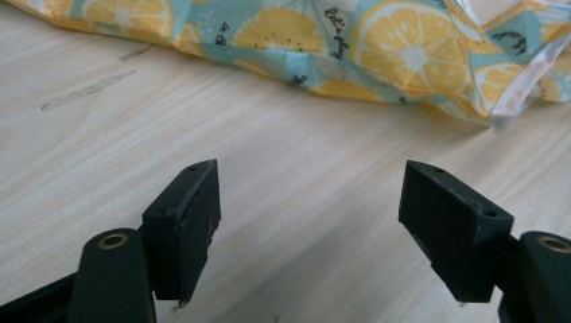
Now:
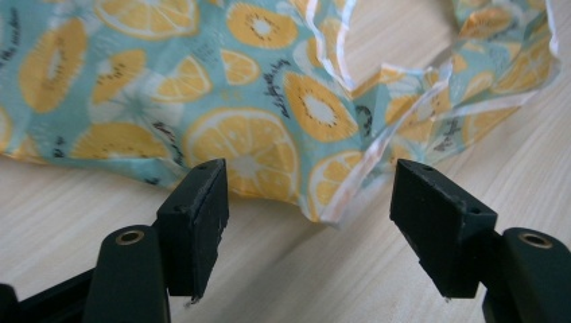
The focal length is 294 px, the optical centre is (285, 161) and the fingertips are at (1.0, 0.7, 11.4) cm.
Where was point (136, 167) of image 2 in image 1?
[290, 61]
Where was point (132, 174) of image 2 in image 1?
[284, 68]
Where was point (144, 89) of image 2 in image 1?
out of view
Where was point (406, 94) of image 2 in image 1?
[559, 21]
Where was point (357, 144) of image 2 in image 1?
[512, 59]
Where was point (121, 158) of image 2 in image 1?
[279, 49]
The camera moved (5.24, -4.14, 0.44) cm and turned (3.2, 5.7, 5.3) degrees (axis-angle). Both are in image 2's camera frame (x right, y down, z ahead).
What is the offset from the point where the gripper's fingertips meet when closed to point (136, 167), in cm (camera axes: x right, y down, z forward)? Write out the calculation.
In image 1: (290, 61)
Lens distortion: small
With the camera's turn undone = (290, 61) rotated by (-3.2, -5.7, -5.3) degrees = (252, 80)
Disparity in x = 252 − 136 = 116 px
Pixels from centre = 252 − 285 = -33 px
Depth = (focal length × move right − pixels from centre × move ahead) / disparity = (294 × 5.24 − (-33) × 0.44) / 116 = (1540.56 − (-14.52)) / 116 = 1555.08 / 116 = 13.4 cm
Right of the camera = (x − centre x) × depth / focal length = (136 − 285) × 13.4 / 294 = -6.8 cm
Down from the camera = (y − centre y) × depth / focal length = (167 − 161) × 13.4 / 294 = 0.3 cm
Offset = (right, down, depth) − fingertips = (-6.8, 0.3, 13.4) − (1.0, 0.7, 11.4) = (-7.8, -0.4, 2.0) cm
Would closing now pinch that exact spot? no
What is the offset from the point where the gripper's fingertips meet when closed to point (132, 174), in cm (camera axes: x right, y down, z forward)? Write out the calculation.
In image 1: (284, 68)
Lens distortion: small
With the camera's turn undone = (284, 68) rotated by (-3.2, -5.7, -5.3) degrees = (247, 87)
Disparity in x = 247 − 132 = 115 px
Pixels from centre = 247 − 285 = -38 px
Depth = (focal length × move right − pixels from centre × move ahead) / disparity = (294 × 5.24 − (-38) × 0.44) / 115 = (1540.56 − (-16.72)) / 115 = 1557.28 / 115 = 13.5 cm
Right of the camera = (x − centre x) × depth / focal length = (132 − 285) × 13.5 / 294 = -7.0 cm
Down from the camera = (y − centre y) × depth / focal length = (174 − 161) × 13.5 / 294 = 0.6 cm
Offset = (right, down, depth) − fingertips = (-7.0, 0.6, 13.5) − (1.0, 0.7, 11.4) = (-8.0, -0.1, 2.1) cm
Would closing now pinch that exact spot? no
